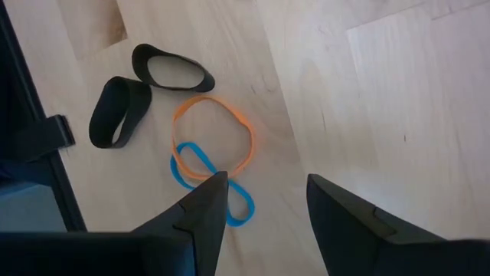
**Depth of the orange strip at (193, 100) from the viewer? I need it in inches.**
approx. 6.9 inches

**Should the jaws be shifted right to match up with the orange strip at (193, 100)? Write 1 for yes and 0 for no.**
0

